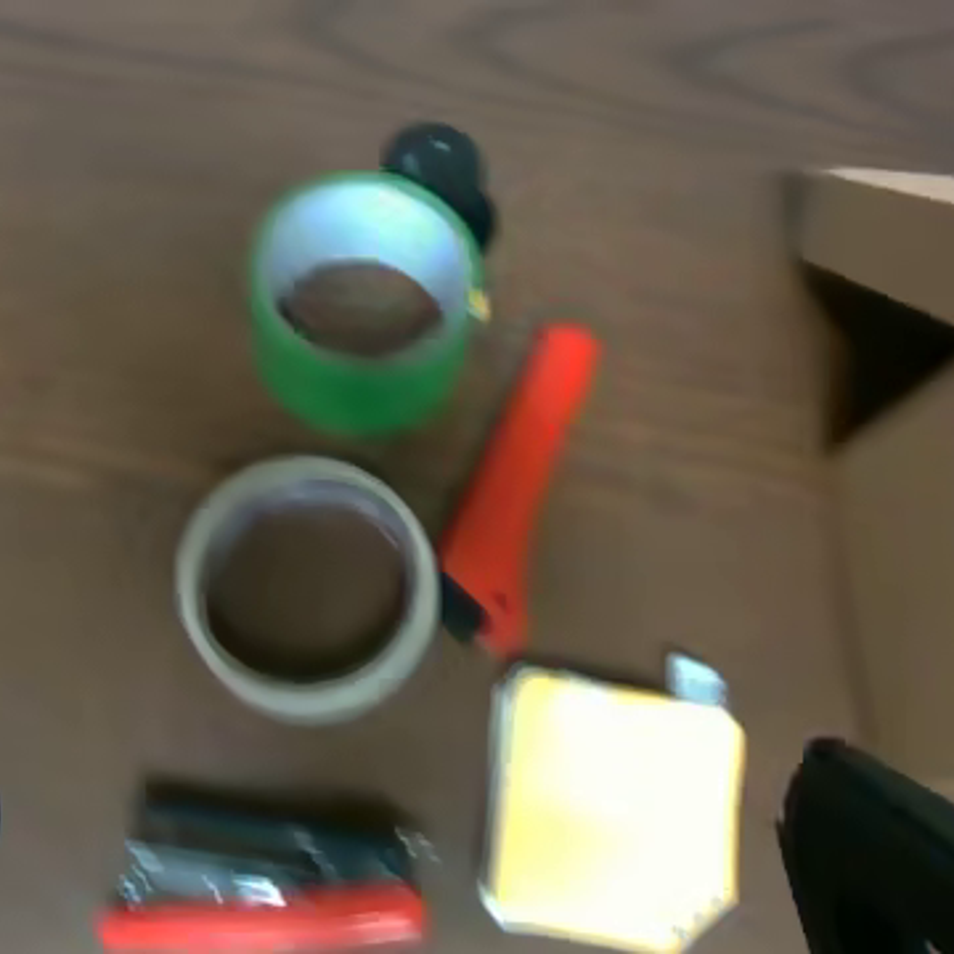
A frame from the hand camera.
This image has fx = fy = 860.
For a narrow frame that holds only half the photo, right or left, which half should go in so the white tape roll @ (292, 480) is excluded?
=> Right
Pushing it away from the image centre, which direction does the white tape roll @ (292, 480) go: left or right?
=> Left
